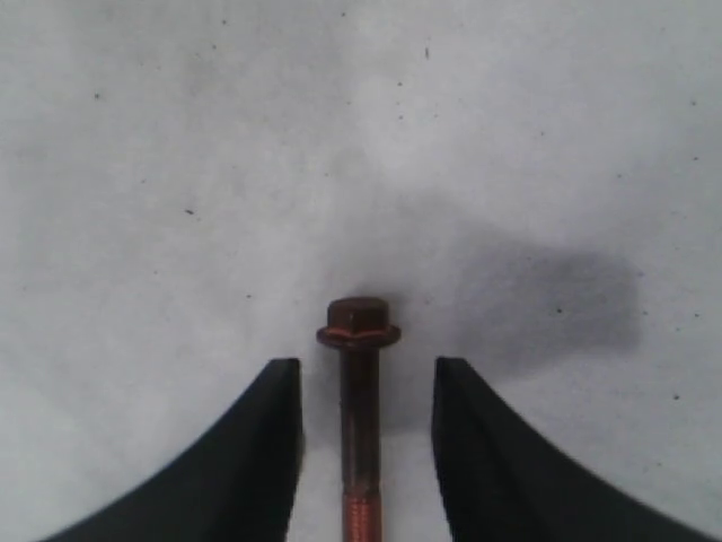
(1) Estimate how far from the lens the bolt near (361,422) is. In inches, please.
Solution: It's roughly 5.2 inches from the lens.
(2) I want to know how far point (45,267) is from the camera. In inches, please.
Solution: About 5.4 inches.
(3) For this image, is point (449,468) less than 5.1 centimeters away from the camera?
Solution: no
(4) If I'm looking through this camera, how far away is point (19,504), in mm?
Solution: Maybe 140 millimeters.
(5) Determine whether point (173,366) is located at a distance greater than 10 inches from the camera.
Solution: no
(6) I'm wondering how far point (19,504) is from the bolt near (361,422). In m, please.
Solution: Around 0.089 meters, point to point.
